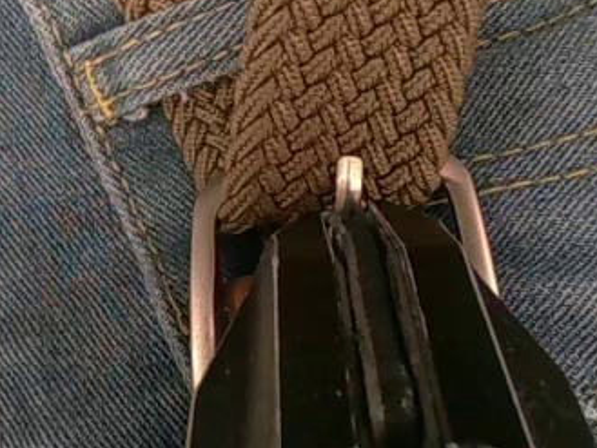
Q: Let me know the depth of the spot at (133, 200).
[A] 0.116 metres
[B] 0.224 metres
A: [A] 0.116 metres
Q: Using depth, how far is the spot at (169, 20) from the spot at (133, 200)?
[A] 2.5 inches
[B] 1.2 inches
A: [B] 1.2 inches
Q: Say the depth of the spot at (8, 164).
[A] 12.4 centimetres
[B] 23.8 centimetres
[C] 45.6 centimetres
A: [A] 12.4 centimetres
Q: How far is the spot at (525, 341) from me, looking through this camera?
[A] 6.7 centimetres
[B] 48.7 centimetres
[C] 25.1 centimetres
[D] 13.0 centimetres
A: [A] 6.7 centimetres
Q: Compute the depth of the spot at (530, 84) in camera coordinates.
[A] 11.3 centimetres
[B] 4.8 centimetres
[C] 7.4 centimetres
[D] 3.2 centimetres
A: [A] 11.3 centimetres
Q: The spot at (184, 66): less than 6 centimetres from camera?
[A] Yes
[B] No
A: [B] No
